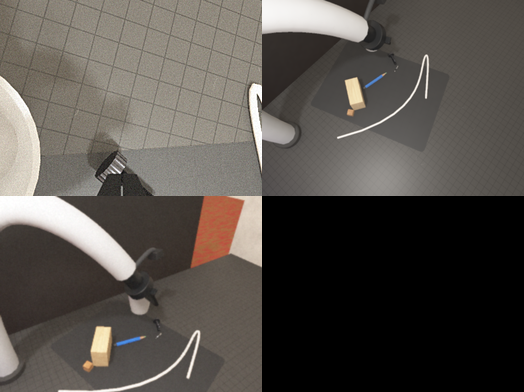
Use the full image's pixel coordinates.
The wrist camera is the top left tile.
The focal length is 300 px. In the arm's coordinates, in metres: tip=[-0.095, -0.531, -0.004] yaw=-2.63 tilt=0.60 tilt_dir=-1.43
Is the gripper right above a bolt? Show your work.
Bolt: pixel (117, 167)
Spot straight below the gripper: (98, 161)
Error right in the image ~ 0.008 m
Error up in the image ~ -0.001 m
Image right, in the arm's axes = (cos(yaw), sin(yaw)) = (cos(-2.63), sin(-2.63)) = (-0.872, -0.490)
Image up, in the arm's axes = (-sin(yaw), cos(yaw)) = (0.490, -0.872)
Move = error right * image right + error up * image up = 0.008 * (-0.872, -0.490) + (-0.001) * (0.490, -0.872) = (-0.007, -0.003) m
Target = tip + move = (-0.095, -0.531) + (-0.007, -0.003) = (-0.102, -0.534) m
Length of the move = sqrt((-0.007)**2 + (-0.003)**2) = 0.008 m
Lined up (within 0.02 m)? 0.008 < 0.02, so yes
